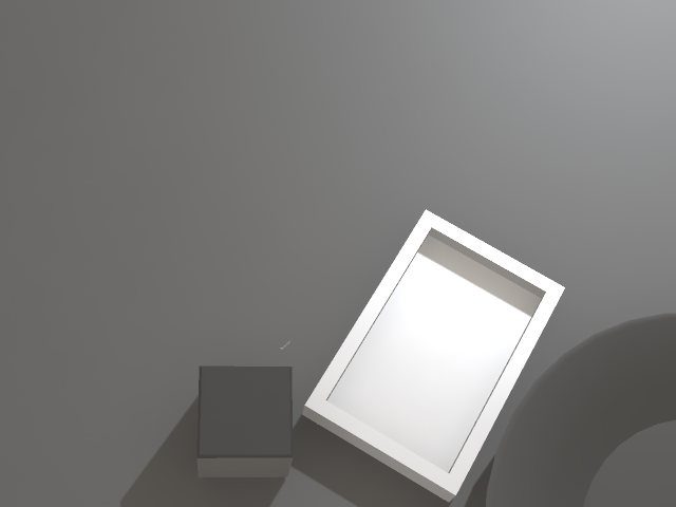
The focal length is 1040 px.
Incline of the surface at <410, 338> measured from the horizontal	0°
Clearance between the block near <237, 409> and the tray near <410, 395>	7mm
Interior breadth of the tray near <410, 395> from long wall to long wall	60mm
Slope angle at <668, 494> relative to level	0°
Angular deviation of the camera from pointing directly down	25°
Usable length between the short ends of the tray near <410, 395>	97mm
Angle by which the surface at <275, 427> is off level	0°
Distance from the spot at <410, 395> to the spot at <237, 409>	83mm
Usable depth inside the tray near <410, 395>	8mm
